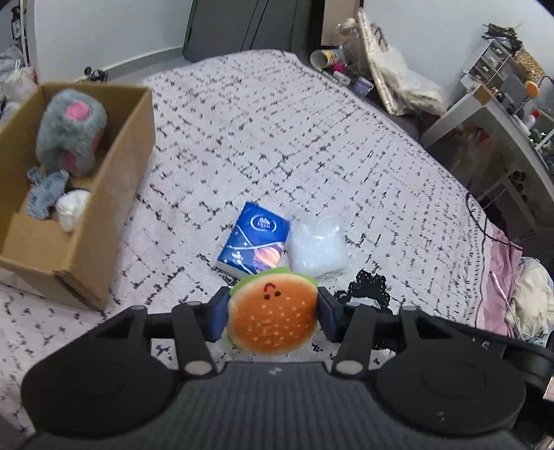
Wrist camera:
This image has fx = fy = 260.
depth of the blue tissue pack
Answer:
about 22.8 centimeters
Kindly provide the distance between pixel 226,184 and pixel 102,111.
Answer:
about 16.3 centimeters
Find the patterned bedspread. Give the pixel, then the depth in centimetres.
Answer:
260,138, 33.5 centimeters
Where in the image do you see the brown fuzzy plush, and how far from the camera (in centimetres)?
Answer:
not in frame
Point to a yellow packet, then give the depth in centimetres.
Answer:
can't see any yellow packet
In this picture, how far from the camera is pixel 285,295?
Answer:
about 12.5 centimeters
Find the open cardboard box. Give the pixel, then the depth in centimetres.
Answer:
111,194, 16.6 centimeters
